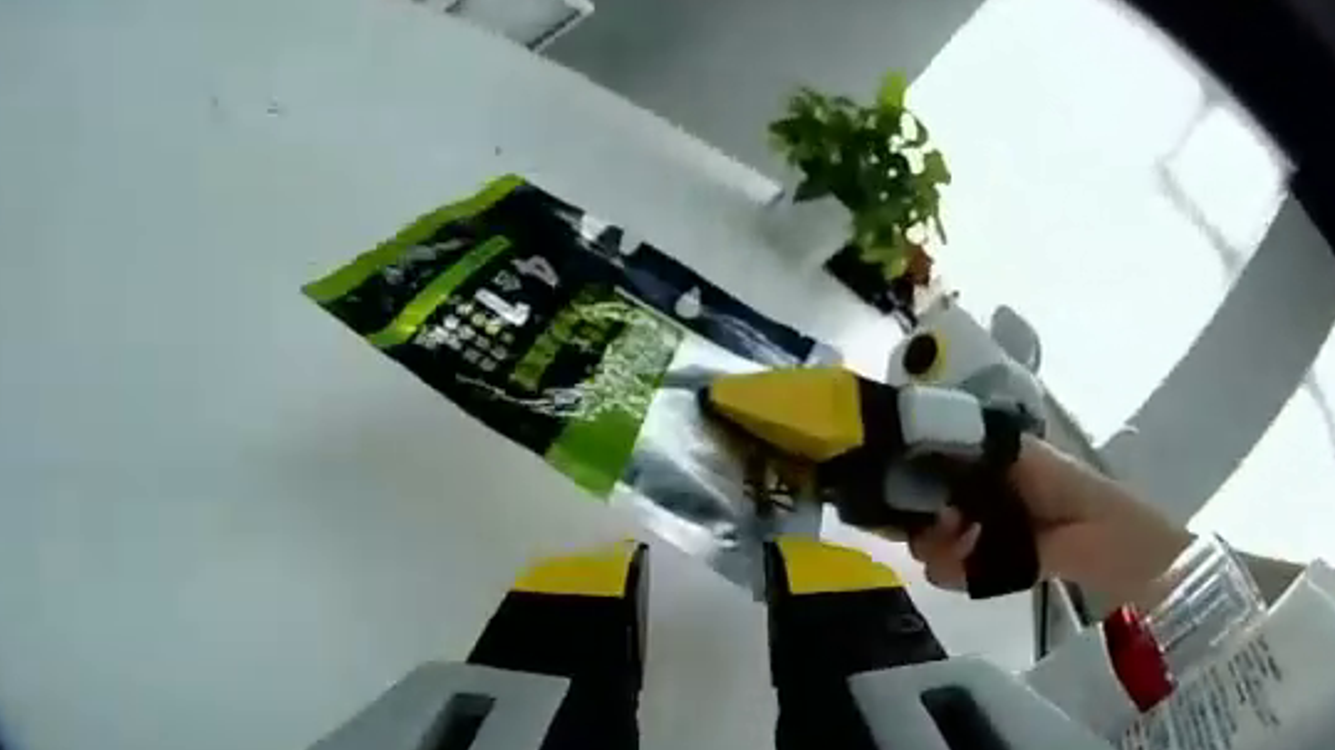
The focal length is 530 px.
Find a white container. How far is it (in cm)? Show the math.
Location: (808, 231)
Edge pixels: (777, 195), (833, 251)
Apparent size = sqrt((833 - 777)^2 + (251 - 195)^2) = 79 px
Real size: about 13.9 cm
Distance from the camera = focal length * real size / apparent size = 530 * 13.9 / 79 = 93.3 cm
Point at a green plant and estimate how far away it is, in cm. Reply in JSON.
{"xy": [868, 157], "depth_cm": 81.8}
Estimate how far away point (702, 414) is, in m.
0.157
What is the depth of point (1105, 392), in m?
1.680
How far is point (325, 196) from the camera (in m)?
0.220
